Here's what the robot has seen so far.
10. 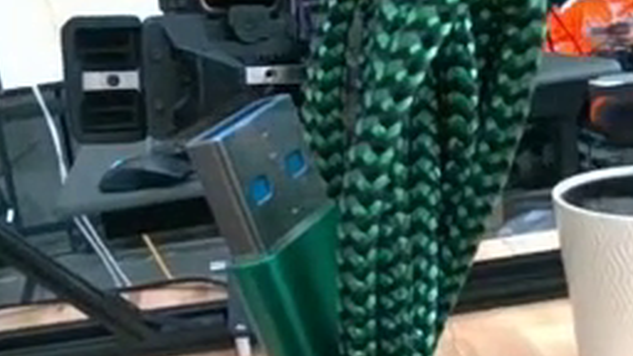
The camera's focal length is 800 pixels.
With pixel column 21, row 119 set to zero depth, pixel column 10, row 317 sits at -2.52 meters.
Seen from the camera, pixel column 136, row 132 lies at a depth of 0.40 meters.
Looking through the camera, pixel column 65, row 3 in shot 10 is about 3.11 meters away.
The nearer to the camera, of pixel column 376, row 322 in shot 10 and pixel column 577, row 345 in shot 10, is pixel column 376, row 322 in shot 10.
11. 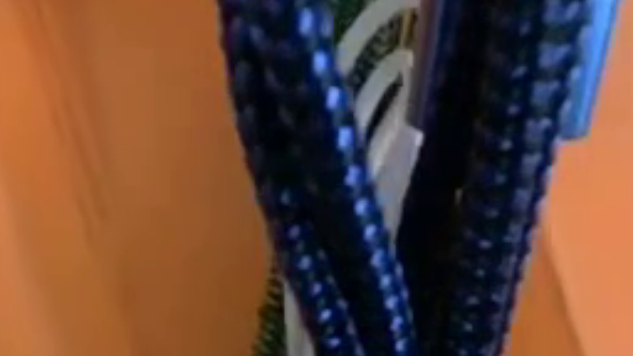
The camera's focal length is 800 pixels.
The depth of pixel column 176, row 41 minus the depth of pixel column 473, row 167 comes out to 0.10 meters.
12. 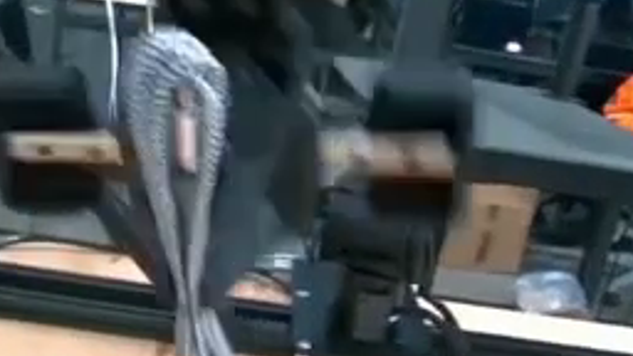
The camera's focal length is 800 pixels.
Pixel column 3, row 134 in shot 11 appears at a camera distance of 0.17 meters.
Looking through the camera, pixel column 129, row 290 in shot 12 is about 0.70 meters away.
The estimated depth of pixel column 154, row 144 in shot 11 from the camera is 0.17 meters.
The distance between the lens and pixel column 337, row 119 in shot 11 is 0.06 meters.
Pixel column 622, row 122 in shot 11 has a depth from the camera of 0.17 meters.
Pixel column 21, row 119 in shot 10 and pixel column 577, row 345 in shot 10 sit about 3.10 meters from each other.
